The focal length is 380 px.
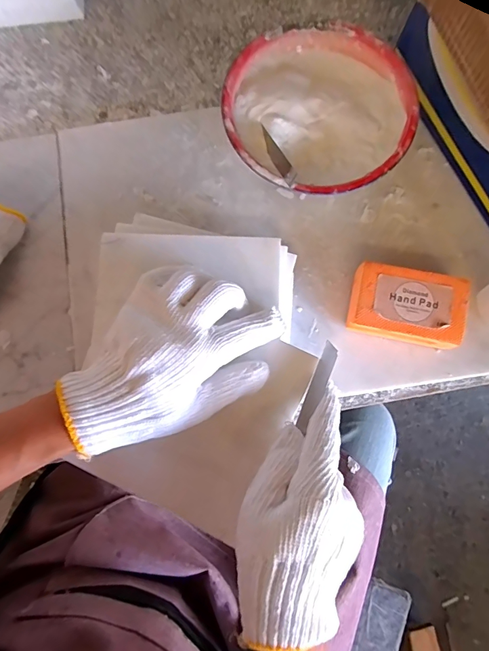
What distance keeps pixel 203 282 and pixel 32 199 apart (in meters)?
0.23

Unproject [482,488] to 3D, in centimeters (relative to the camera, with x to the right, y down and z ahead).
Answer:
(67.4, 46.1, 107.5)

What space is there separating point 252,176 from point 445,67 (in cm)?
18.9

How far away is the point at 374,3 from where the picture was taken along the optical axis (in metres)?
0.42

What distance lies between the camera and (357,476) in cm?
44.5

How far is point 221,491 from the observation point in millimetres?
287

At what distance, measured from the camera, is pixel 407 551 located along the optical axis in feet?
3.47

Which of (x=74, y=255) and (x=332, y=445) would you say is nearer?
(x=332, y=445)

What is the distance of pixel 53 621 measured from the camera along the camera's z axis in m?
0.29

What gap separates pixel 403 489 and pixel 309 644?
1027 millimetres

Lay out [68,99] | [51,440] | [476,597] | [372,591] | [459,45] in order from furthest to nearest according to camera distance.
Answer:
1. [476,597]
2. [372,591]
3. [68,99]
4. [459,45]
5. [51,440]

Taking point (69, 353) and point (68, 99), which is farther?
point (68, 99)

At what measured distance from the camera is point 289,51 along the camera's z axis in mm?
354

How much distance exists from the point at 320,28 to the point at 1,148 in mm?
337

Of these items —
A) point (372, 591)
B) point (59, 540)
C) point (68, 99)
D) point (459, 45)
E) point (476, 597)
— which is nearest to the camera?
point (459, 45)

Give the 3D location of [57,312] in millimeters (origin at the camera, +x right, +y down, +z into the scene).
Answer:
(-177, -12, 359)

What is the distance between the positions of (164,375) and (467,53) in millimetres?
338

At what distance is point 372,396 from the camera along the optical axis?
0.35 metres

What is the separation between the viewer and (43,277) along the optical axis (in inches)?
14.34

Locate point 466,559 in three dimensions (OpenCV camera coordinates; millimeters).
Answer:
(609, 643, 1042)

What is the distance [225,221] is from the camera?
0.37 meters

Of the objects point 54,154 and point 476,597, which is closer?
point 54,154

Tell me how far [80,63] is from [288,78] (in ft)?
0.76
